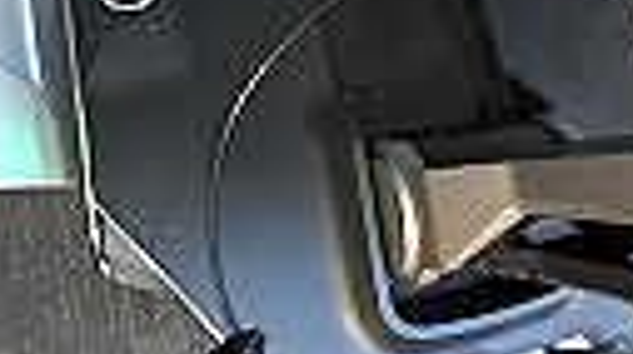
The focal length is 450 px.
Quick check: how far is the surface at (321, 77) from the surface at (231, 167), in centimeters? A rough figure will do.
Answer:
Approximately 12 cm.
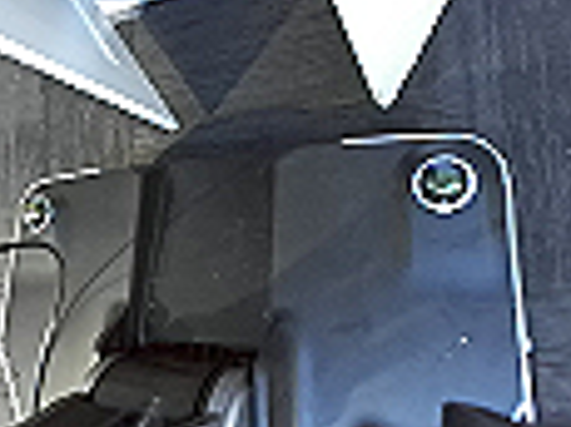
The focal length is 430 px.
Quick check: how far is the surface at (568, 355) from the surface at (81, 121), in centimeters? A rough figure will do.
Answer:
Approximately 99 cm.
